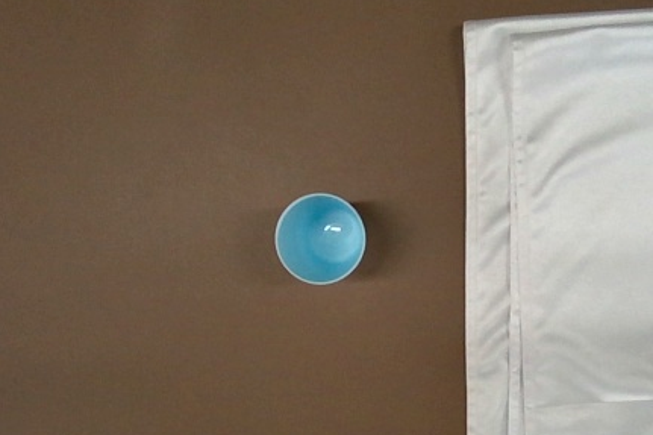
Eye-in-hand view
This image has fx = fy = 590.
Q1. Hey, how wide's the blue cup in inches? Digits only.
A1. 3.2

